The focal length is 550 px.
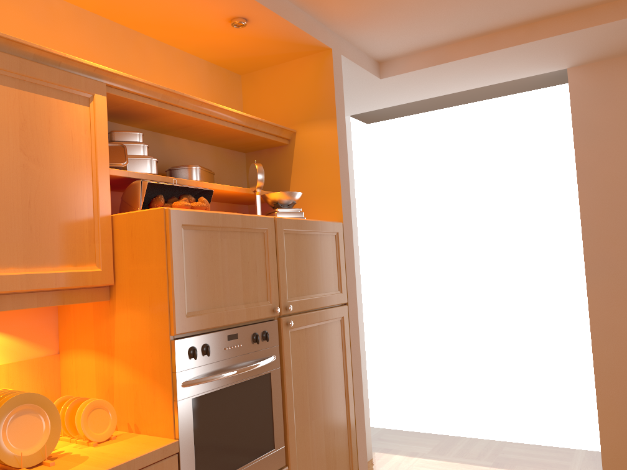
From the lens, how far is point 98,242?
6.13 feet

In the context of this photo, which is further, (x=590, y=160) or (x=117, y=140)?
(x=590, y=160)

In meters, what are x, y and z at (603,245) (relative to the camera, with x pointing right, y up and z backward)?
(1.72, -0.06, -3.27)

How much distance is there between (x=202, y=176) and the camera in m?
2.48

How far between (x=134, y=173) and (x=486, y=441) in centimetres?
366

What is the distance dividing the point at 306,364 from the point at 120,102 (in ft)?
4.34

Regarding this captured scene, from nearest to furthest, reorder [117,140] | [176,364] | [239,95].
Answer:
1. [176,364]
2. [117,140]
3. [239,95]

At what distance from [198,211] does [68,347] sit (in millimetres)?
721

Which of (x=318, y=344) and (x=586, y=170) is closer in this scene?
(x=318, y=344)

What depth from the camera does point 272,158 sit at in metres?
3.05

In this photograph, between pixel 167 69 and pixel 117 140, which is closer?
pixel 117 140

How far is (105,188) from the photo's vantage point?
1.90 metres

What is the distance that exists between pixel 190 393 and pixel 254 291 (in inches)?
19.4

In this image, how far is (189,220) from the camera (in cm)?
186

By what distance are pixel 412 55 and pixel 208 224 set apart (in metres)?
1.94

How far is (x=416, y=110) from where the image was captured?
4.50 meters

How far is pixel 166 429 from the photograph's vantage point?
69.7 inches

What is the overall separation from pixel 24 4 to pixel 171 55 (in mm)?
748

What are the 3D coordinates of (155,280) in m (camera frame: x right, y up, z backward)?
(-0.52, -0.15, -1.81)

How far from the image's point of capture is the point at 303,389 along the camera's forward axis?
7.84 ft

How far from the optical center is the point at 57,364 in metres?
2.05

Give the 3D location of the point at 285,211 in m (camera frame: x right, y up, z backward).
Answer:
(-0.13, 0.11, -2.54)

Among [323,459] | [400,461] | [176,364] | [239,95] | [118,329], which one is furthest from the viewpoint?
[400,461]
